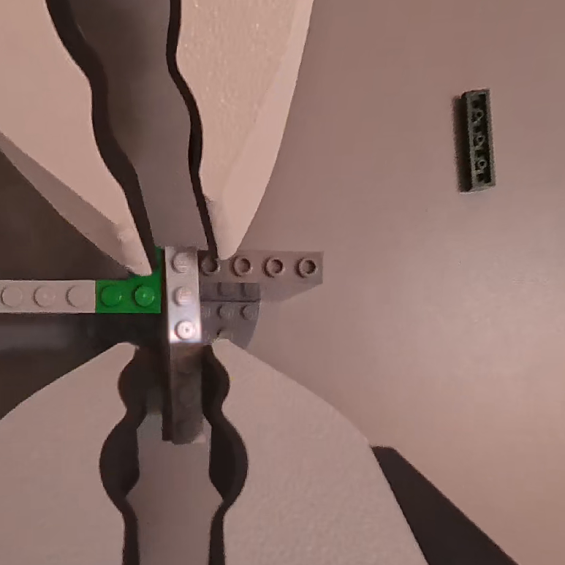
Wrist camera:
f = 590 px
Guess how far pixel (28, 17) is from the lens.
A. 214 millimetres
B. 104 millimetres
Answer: B
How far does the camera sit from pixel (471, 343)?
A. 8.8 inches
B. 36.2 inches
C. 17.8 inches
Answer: A
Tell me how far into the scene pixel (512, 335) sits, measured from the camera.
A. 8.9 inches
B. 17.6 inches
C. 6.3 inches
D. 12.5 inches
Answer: A
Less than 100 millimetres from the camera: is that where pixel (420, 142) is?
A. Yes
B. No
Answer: B
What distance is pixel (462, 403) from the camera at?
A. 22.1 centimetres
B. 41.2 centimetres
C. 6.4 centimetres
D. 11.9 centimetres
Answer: A
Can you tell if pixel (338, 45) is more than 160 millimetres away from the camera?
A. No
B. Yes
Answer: B
